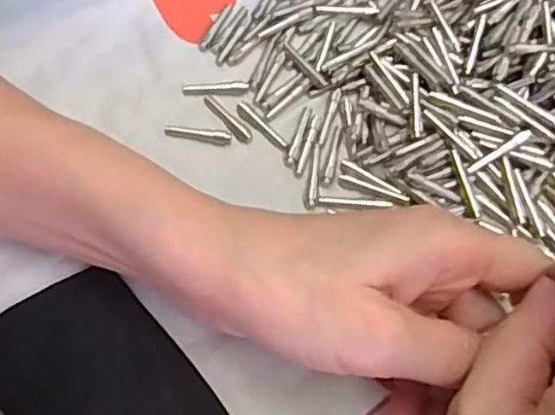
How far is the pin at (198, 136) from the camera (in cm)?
27.7
